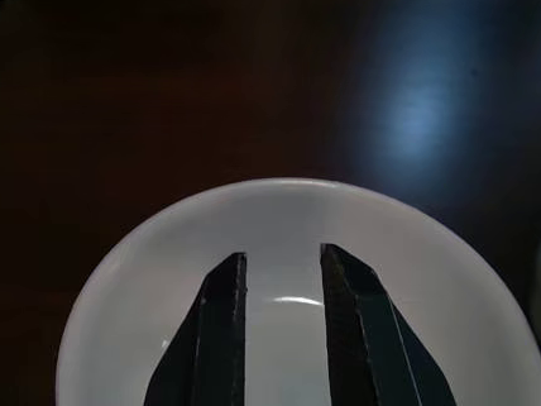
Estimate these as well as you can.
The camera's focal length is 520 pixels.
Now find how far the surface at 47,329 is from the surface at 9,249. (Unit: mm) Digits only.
62
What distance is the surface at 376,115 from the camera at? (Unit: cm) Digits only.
35.2
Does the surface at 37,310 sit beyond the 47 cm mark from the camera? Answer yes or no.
no
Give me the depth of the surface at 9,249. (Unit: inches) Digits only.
10.3
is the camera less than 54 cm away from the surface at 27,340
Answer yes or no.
yes
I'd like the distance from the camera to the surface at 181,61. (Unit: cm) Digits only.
41.6
